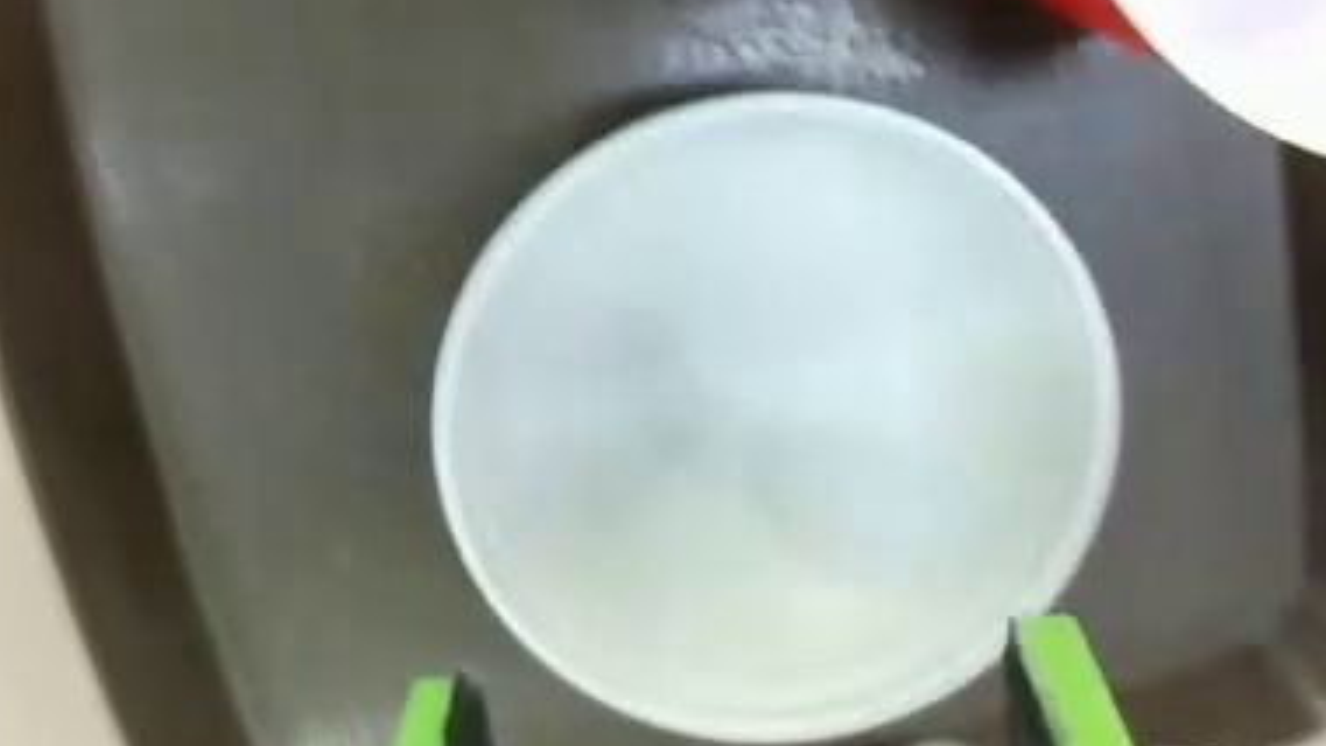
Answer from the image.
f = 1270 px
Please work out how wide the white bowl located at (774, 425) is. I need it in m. 0.141
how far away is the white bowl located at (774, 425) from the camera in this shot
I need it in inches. 10.2
